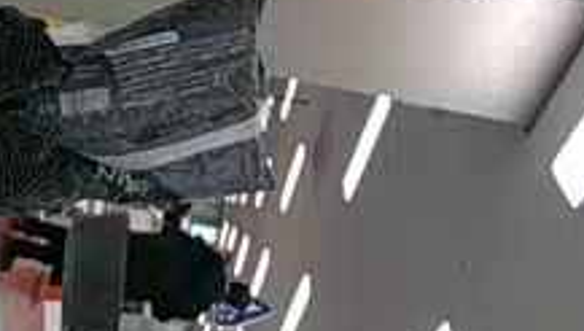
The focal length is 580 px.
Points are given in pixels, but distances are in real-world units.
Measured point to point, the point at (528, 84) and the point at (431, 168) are 121 cm apart.
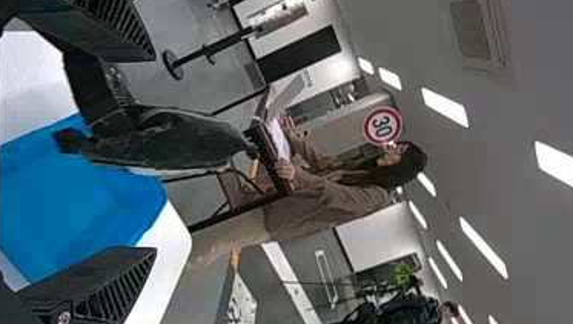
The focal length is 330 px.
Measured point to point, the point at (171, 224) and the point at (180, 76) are 305 cm apart.
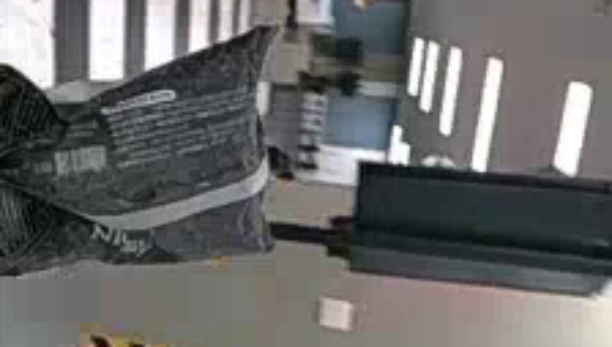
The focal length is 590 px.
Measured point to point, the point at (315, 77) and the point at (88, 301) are 1040 cm apart.
